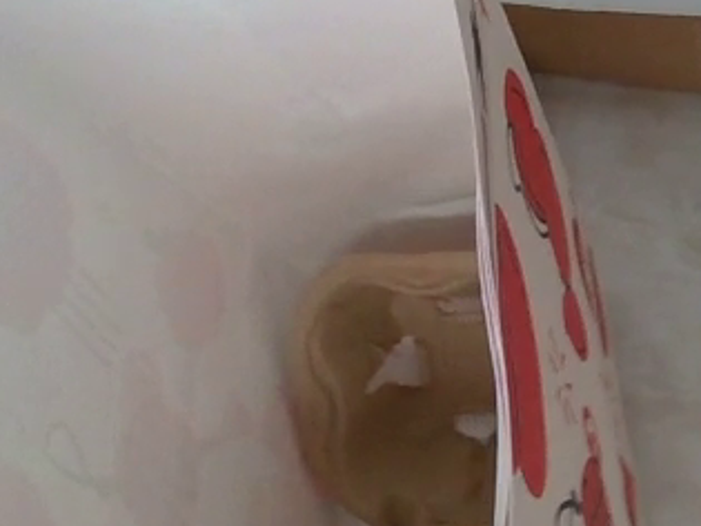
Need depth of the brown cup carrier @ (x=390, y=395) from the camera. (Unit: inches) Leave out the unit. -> 13.6
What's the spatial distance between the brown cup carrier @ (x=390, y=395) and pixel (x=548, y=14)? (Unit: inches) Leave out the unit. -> 6.8
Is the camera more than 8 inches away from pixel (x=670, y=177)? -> yes
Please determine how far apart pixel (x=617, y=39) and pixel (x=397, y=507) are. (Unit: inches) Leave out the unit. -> 8.3
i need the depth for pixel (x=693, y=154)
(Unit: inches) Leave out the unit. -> 14.4
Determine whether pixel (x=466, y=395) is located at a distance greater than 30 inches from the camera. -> no
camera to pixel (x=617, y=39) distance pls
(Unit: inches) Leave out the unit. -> 14.1
